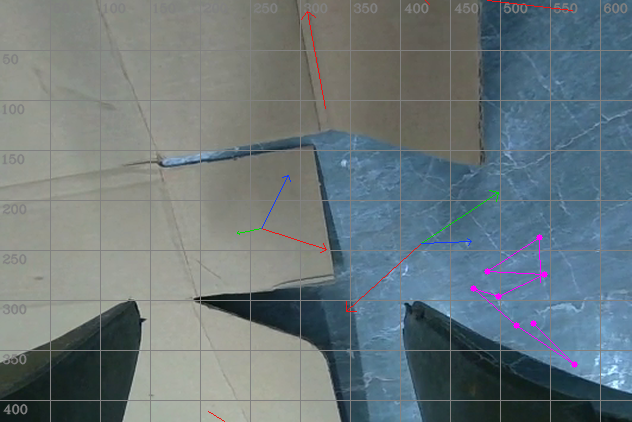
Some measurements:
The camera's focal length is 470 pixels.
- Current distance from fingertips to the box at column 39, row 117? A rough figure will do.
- roughly 11 centimeters
